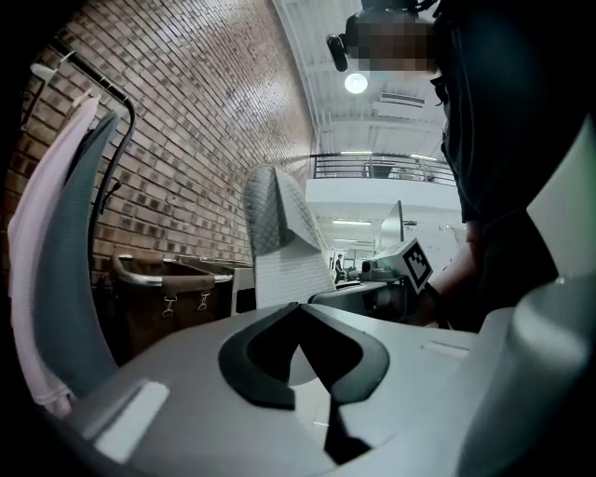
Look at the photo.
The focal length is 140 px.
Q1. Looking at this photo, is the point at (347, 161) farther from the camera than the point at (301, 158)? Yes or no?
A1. yes

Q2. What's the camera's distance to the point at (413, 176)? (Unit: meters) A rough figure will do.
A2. approximately 2.86 m

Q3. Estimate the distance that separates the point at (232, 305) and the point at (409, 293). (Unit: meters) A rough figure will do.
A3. approximately 0.49 m

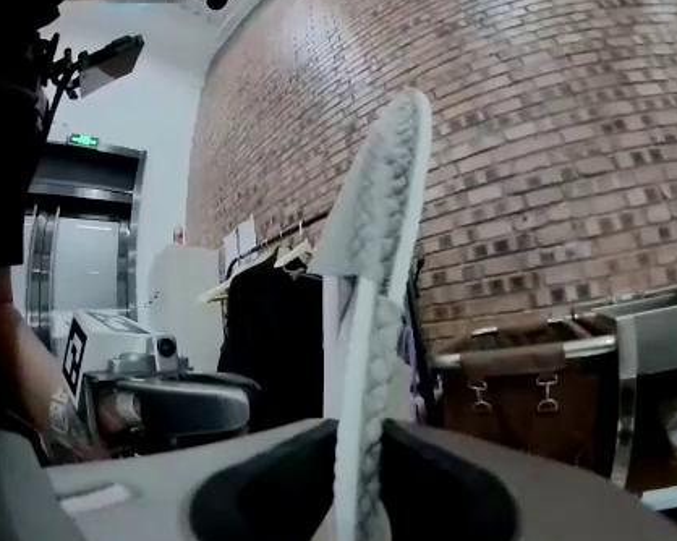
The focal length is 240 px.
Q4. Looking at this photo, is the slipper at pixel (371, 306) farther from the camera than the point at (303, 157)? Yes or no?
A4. no

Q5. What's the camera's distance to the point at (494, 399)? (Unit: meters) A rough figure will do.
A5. approximately 0.30 m

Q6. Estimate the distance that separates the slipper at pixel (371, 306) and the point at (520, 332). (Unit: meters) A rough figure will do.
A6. approximately 0.74 m

